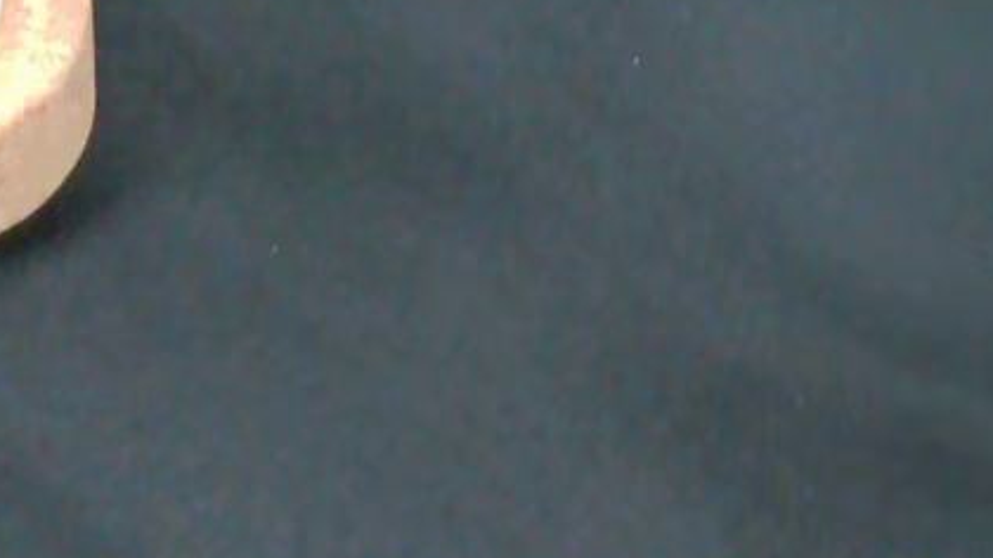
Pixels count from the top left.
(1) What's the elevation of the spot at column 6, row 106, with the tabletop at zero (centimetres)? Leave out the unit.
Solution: 2.8
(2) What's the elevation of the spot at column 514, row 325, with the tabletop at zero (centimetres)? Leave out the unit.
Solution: 0.0
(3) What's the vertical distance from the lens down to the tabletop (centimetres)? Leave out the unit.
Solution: 23.8
